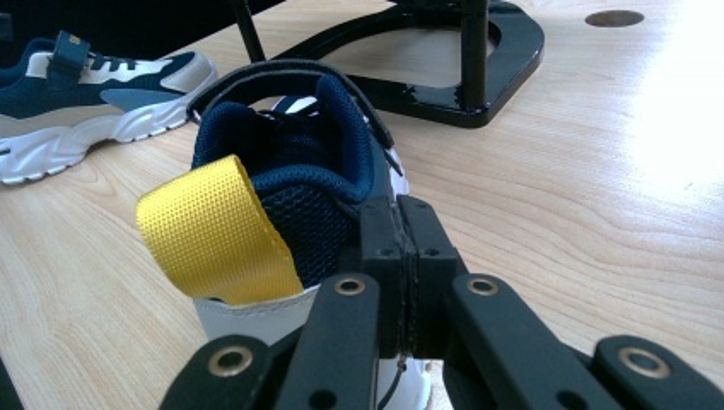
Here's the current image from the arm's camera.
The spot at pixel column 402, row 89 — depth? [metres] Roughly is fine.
0.31
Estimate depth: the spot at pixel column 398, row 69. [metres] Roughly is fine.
0.37
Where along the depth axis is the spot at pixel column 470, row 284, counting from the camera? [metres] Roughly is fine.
0.07
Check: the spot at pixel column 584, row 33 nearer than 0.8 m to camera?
Yes
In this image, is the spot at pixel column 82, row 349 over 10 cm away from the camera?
Yes
